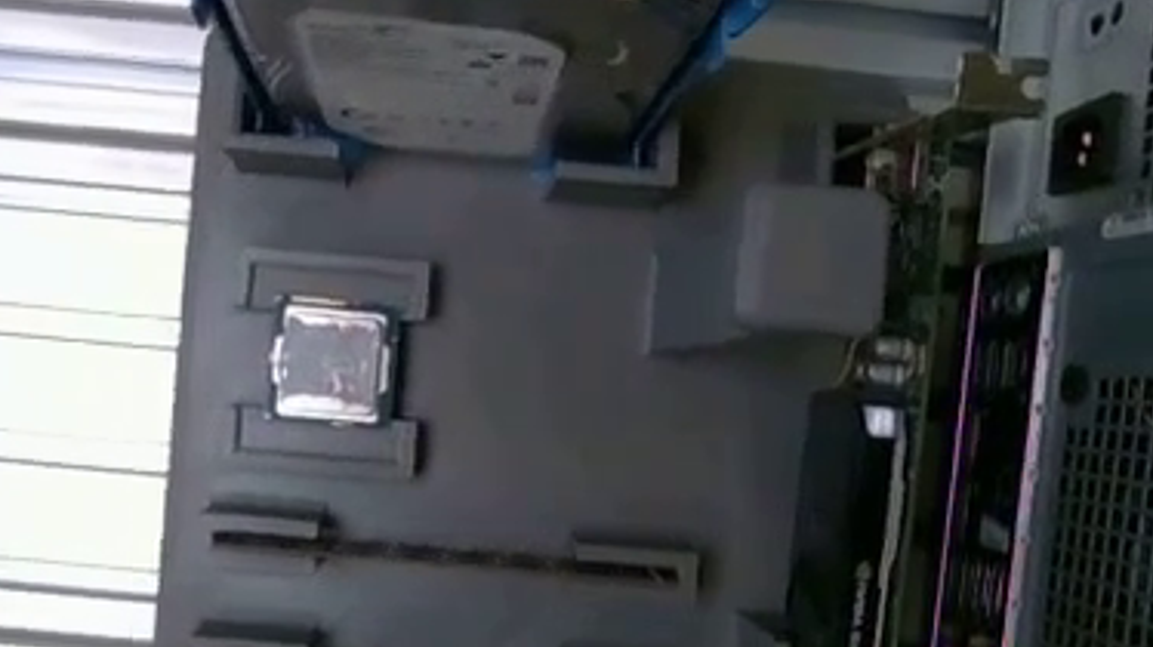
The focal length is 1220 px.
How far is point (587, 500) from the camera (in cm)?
37.0
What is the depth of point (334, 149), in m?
0.334
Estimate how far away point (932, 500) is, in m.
0.380
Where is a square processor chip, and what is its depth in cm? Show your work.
Location: (328, 346)
Edges: (269, 358), (392, 366)
Size in the image = sqrt((392 - 269)**2 + (366 - 358)**2) = 123 px
Real size ~ 3.6 cm
Depth = focal length * real size / size in the image = 1220 * 3.6 / 123 = 35.7 cm
